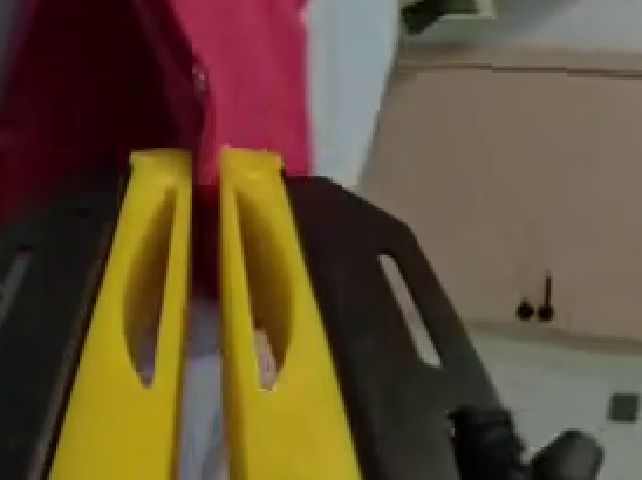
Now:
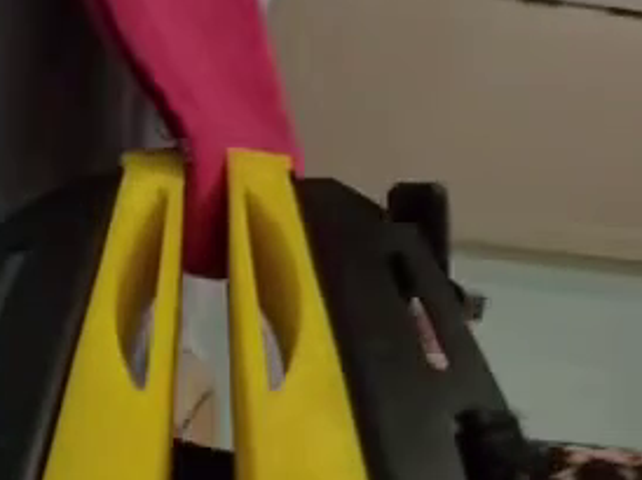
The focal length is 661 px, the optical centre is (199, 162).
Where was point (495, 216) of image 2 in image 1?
out of view
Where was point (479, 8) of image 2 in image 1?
[626, 91]
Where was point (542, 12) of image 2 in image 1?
out of view
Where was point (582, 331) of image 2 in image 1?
out of view
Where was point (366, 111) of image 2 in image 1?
[514, 206]
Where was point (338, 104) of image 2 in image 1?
[485, 199]
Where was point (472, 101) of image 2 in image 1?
[623, 191]
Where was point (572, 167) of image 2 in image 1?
out of view
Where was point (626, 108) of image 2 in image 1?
out of view
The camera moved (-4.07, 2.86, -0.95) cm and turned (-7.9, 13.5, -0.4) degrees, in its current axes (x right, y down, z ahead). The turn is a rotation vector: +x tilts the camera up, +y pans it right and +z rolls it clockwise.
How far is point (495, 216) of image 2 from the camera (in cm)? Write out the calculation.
In image 1: out of view, so can't triangulate
Depth ≈ 208.4 cm
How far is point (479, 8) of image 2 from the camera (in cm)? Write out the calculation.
In image 1: (626, 91)
Lens distortion: too large to triangulate
Depth ≈ 206.0 cm
